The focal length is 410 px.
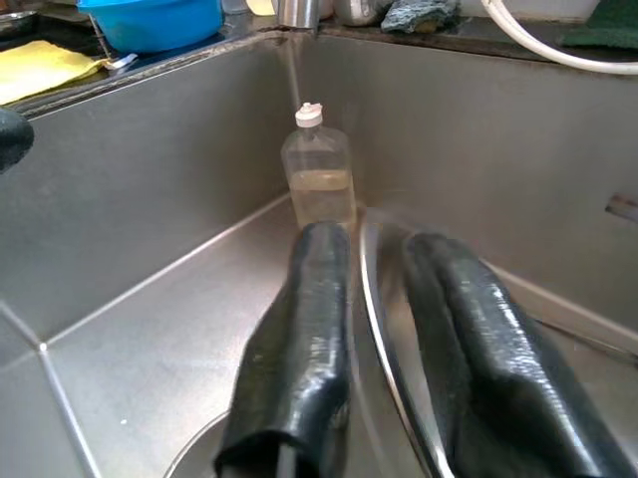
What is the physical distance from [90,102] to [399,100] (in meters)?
0.289

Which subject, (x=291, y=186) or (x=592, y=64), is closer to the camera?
(x=592, y=64)

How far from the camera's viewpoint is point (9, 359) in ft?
1.286

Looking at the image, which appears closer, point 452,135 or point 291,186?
point 452,135

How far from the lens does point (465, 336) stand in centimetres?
6.2

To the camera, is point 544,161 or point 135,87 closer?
point 544,161

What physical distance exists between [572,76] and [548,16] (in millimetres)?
64

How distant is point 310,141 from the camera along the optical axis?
0.423m

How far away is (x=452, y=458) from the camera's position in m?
0.068

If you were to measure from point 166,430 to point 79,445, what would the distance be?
7.5 centimetres

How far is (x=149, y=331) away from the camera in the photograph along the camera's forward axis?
1.370 feet

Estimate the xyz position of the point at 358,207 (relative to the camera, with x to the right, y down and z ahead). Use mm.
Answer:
(46, -30, 506)

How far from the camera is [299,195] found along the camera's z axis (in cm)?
47.3

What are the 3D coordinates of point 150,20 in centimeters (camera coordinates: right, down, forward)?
(-17.1, -21.0, 39.8)

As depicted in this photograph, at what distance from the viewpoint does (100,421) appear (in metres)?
0.347

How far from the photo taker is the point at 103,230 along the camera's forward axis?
0.413 metres

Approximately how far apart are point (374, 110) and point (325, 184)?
0.094 metres
